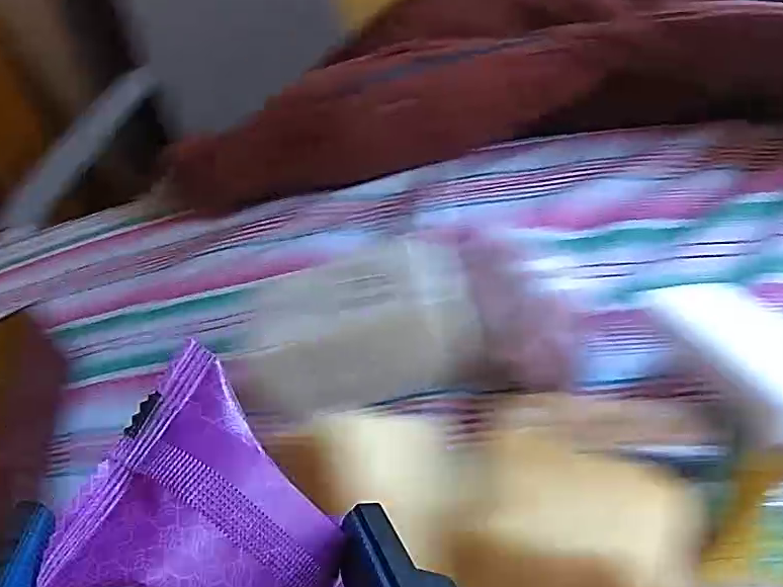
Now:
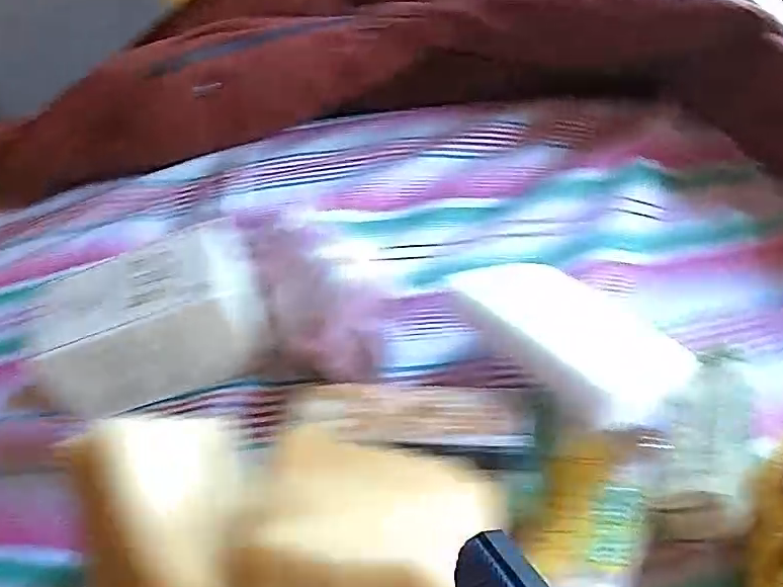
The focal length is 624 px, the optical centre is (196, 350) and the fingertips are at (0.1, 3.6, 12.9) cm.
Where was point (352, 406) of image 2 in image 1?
[553, 414]
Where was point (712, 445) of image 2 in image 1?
out of view
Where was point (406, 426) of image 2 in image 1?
[599, 435]
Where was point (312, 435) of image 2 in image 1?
[525, 436]
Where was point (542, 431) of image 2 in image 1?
[736, 443]
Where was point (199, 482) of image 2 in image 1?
[416, 473]
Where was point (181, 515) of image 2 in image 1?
[403, 504]
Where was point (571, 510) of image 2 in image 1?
[747, 522]
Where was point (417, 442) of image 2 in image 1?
[612, 450]
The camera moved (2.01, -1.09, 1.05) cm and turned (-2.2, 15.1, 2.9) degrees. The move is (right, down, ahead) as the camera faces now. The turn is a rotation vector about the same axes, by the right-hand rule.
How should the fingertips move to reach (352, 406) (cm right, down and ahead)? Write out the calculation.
Match in image 1: (553, 414)
Lens distortion: too large to triangulate
Depth: about 23.4 cm
Right of the camera: about 6.0 cm
Down from the camera: about 2.2 cm
From the fingertips = (right, down, depth) - fingertips = (6.0, 2.2, 23.4) - (0.1, 3.6, 12.9) = (5.9, -1.4, 10.5) cm
Between the fingers? no
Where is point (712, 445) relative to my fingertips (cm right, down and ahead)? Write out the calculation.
Match in image 1: out of view, so can't triangulate
Depth: about 15.9 cm
Right of the camera: about 17.9 cm
Down from the camera: about 3.3 cm
From the fingertips = (right, down, depth) - fingertips = (17.9, 3.3, 15.9) - (0.1, 3.6, 12.9) = (17.8, -0.3, 3.0) cm
Between the fingers? no
